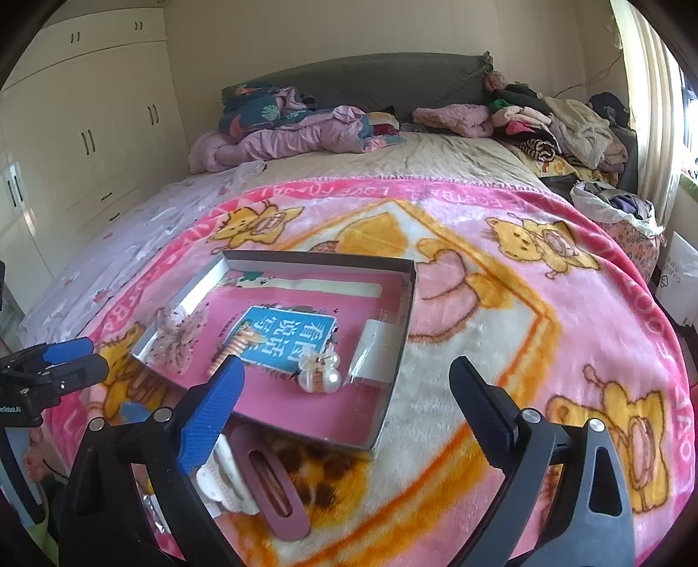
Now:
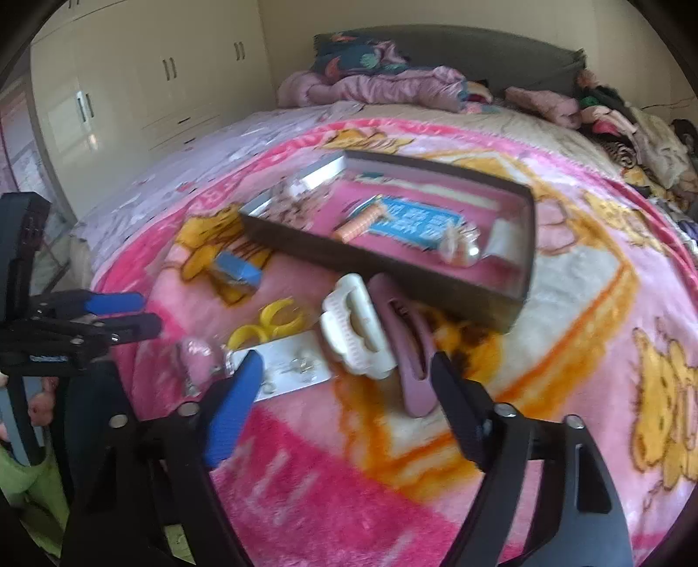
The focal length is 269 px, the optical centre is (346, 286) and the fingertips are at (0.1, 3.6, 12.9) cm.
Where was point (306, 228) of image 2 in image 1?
[183, 371]
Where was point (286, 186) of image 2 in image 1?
[166, 317]
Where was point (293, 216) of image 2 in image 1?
[174, 354]
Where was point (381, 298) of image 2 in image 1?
[240, 452]
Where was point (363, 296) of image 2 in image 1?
[226, 453]
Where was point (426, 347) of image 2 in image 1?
[287, 491]
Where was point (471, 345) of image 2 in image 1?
[335, 478]
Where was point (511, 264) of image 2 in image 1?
[378, 383]
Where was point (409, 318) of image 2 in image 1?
[269, 465]
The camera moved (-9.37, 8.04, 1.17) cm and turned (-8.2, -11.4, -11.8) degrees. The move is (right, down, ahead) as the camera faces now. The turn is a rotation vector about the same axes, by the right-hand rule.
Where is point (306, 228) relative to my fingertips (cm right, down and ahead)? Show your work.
Match in image 1: (183, 371)
Lens distortion: too large to triangulate
Depth ≈ 27.1 cm
Right of the camera ≈ -4.2 cm
Down from the camera ≈ -6.0 cm
From the fingertips = (right, down, depth) - fingertips = (-4.2, -6.0, 27.1) - (0.1, 3.6, 12.9) = (-4.3, -9.6, 14.2) cm
Would closing now pinch that exact spot? no
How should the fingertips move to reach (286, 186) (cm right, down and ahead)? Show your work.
Match in image 1: (166, 317)
Lens distortion: too large to triangulate
Depth ≈ 31.8 cm
Right of the camera ≈ -7.6 cm
Down from the camera ≈ -12.8 cm
From the fingertips = (right, down, depth) - fingertips = (-7.6, -12.8, 31.8) - (0.1, 3.6, 12.9) = (-7.7, -16.4, 18.9) cm
Would closing now pinch that exact spot? no
